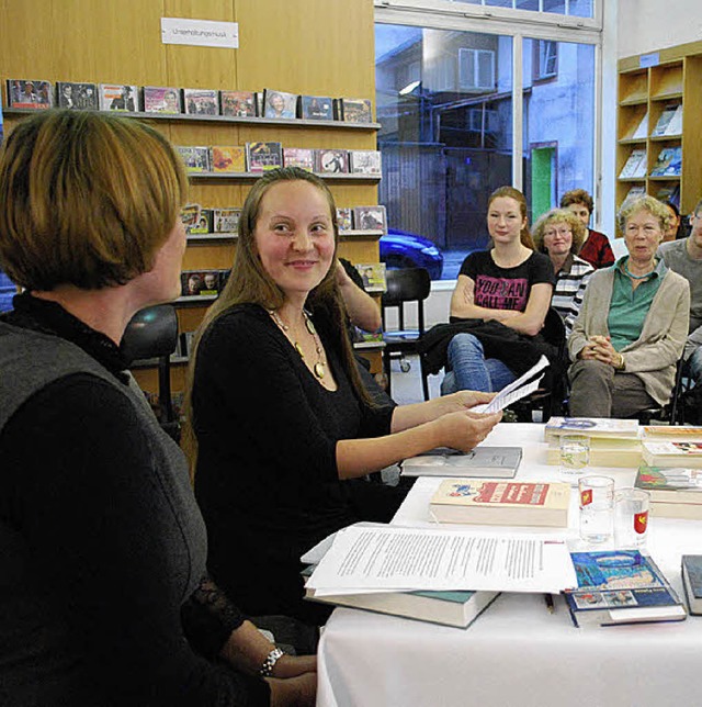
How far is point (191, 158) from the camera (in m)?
4.922
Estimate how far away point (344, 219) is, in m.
5.398
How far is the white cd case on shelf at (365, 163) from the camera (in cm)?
540.6
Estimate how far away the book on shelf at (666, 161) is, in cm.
757.4
